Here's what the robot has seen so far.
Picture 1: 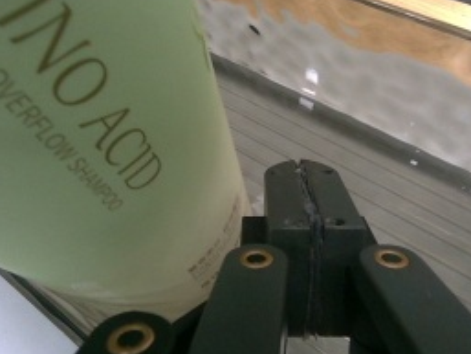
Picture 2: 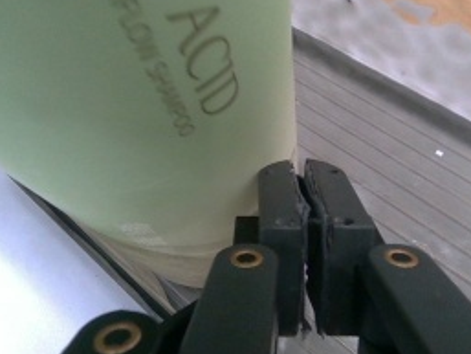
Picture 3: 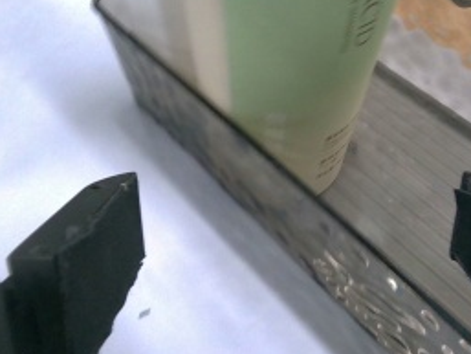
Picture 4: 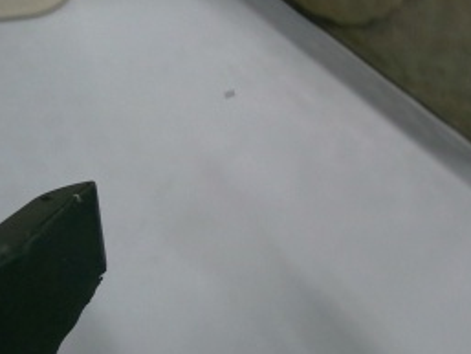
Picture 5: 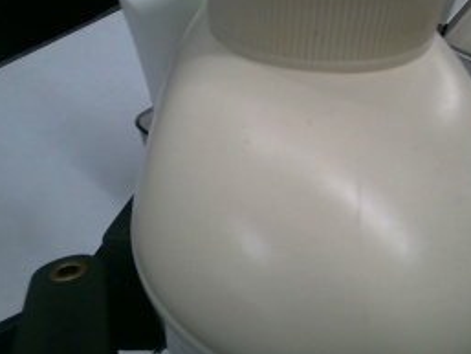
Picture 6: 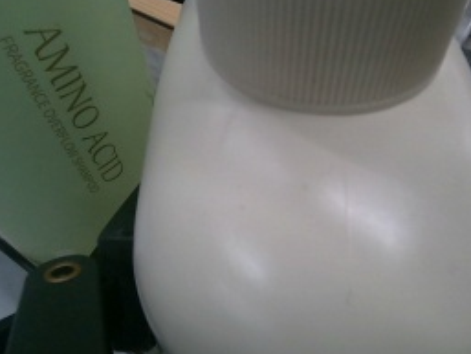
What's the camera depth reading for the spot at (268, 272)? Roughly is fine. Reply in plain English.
It's 56 mm away.
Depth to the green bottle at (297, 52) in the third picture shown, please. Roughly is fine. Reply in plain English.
Around 124 mm.
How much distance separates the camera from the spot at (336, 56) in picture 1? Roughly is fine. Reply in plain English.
185 mm, roughly.
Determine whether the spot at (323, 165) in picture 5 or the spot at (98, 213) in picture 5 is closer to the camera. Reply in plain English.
The spot at (323, 165) in picture 5 is in front.
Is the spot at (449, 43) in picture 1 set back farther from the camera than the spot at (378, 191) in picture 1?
no
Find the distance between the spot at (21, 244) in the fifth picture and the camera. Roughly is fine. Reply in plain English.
Roughly 356 mm.
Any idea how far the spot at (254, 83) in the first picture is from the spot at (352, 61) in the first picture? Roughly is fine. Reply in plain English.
Looks like 69 mm.
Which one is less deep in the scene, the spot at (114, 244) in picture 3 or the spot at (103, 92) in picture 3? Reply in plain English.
That's the spot at (114, 244) in picture 3.
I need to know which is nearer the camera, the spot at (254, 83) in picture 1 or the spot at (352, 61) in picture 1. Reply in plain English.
The spot at (352, 61) in picture 1 is nearer the lens.
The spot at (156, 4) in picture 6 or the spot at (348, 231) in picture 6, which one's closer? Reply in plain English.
The spot at (348, 231) in picture 6, I think.
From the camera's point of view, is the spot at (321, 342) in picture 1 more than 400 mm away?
no
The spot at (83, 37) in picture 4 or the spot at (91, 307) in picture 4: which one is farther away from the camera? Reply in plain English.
The spot at (83, 37) in picture 4 is the farther one.
